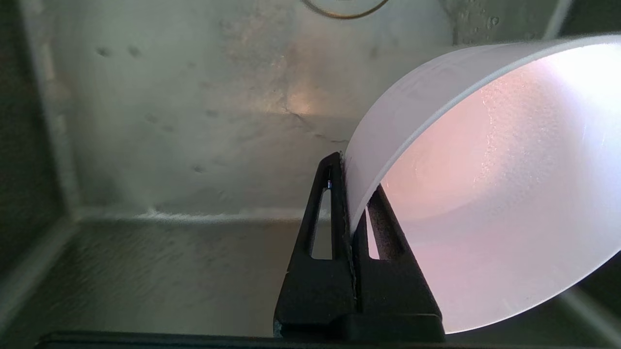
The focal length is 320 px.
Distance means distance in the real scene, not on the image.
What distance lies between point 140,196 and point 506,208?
0.30 m

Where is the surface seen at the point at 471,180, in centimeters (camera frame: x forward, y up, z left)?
(16.6, -0.1, -8.4)

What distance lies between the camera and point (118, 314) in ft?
0.76

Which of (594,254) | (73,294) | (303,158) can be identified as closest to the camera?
(594,254)

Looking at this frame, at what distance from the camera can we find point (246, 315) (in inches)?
9.59

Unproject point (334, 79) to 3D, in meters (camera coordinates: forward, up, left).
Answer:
(0.310, 0.098, -0.021)

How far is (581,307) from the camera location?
11.92 inches

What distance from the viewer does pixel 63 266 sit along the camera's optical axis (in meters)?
0.26

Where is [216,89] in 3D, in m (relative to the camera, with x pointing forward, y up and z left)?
(0.284, 0.081, 0.087)

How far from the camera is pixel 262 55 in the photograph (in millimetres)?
284

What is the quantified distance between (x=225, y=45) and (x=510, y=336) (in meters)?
0.37

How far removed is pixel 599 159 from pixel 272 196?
0.27 m

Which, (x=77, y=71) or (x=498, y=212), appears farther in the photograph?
(x=77, y=71)

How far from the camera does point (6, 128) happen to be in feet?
0.72

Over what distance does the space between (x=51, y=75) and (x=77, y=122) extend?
0.04m

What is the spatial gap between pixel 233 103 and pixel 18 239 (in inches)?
7.82

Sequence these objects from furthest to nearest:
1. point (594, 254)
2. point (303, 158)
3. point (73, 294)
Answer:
point (303, 158) → point (73, 294) → point (594, 254)

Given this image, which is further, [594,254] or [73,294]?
[73,294]

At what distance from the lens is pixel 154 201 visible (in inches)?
12.22

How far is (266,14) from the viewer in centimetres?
27.2

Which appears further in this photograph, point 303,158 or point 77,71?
point 303,158

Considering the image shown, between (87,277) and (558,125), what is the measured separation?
0.33 m

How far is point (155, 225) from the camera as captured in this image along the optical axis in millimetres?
311
